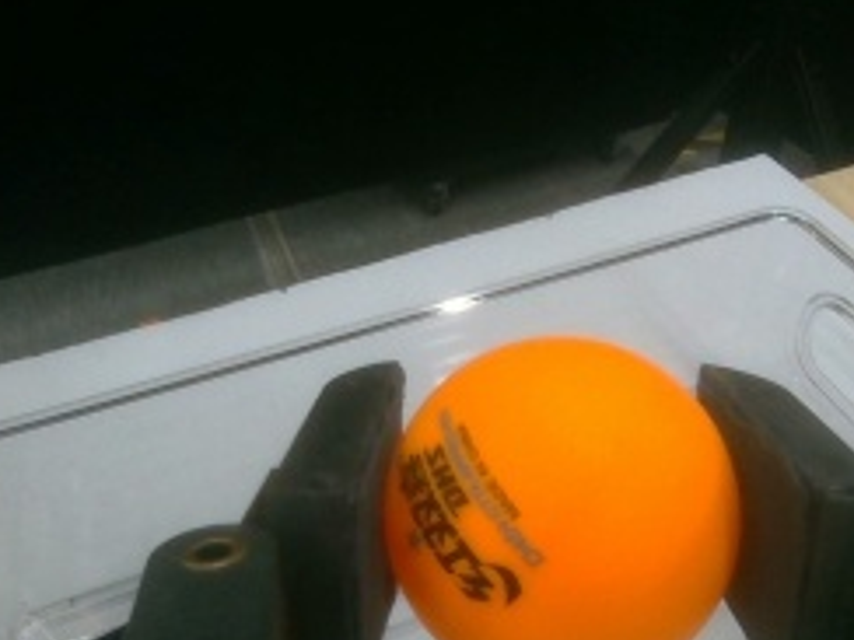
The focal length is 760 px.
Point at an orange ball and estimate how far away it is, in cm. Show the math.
Position in the image: (558, 512)
Opposite edges: (386, 514), (736, 514)
Span in pixels = 736 − 386 = 350 px
Actual span ≈ 3.7 cm
Distance = focal length × actual span ÷ span in pixels = 760 × 3.7 ÷ 350 = 8.0 cm
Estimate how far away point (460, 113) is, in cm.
118.1
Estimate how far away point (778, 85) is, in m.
1.277
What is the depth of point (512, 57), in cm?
113.5
